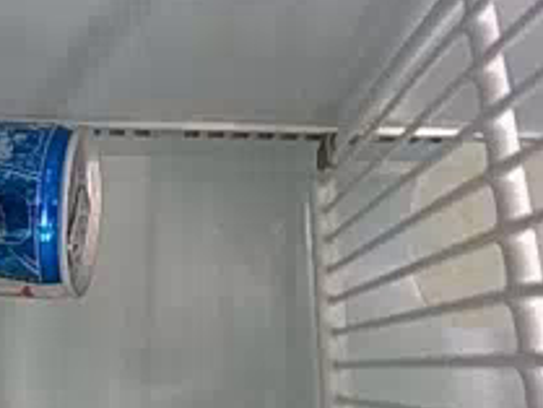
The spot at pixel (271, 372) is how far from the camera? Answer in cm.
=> 32.6 cm
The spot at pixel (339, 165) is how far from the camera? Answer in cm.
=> 31.8 cm
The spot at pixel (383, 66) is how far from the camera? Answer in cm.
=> 26.8 cm
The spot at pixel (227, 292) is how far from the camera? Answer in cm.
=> 33.3 cm
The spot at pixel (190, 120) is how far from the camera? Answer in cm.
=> 31.2 cm
